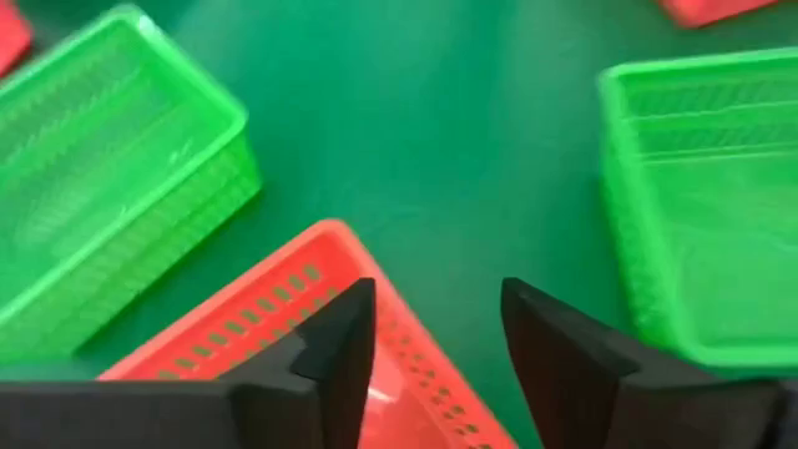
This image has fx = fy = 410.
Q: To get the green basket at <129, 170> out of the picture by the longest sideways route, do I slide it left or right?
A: right
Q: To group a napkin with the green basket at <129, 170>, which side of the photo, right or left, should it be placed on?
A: left
